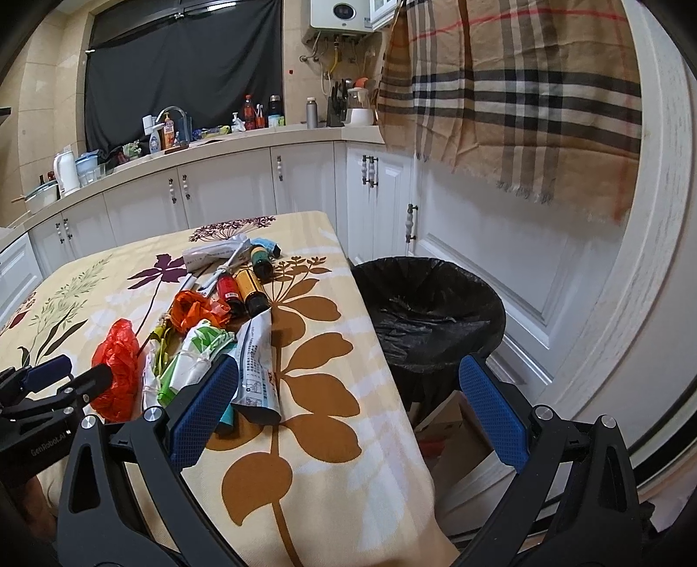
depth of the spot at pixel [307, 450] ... 0.138 meters
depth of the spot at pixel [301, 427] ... 0.152 meters
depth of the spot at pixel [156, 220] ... 0.996 meters
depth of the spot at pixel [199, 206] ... 1.058 meters
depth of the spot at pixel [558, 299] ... 0.356 meters
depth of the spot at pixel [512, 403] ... 0.072 meters
